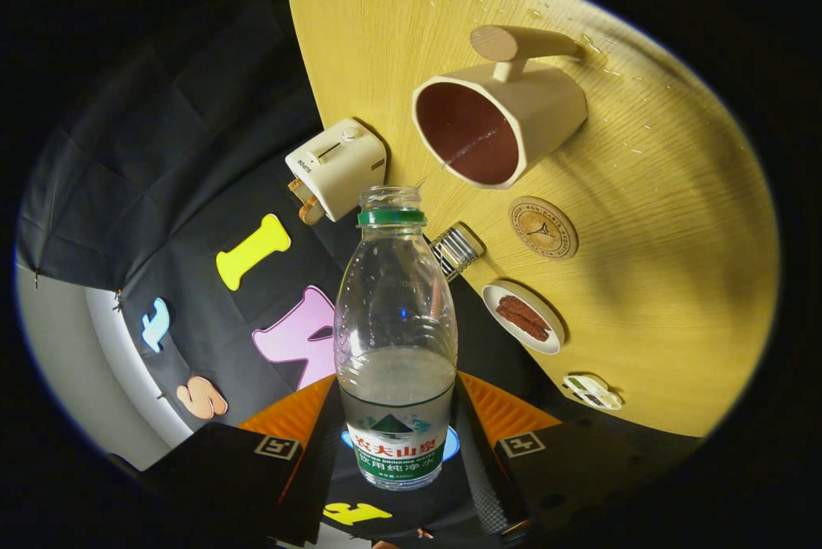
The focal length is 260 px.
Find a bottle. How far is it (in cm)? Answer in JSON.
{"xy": [396, 337], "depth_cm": 10.4}
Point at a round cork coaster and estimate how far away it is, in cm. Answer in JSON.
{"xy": [543, 226], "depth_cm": 27.4}
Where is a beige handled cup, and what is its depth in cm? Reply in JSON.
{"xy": [525, 121], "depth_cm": 9.2}
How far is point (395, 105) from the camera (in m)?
0.315
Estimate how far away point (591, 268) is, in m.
0.248
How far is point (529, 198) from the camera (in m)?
0.259
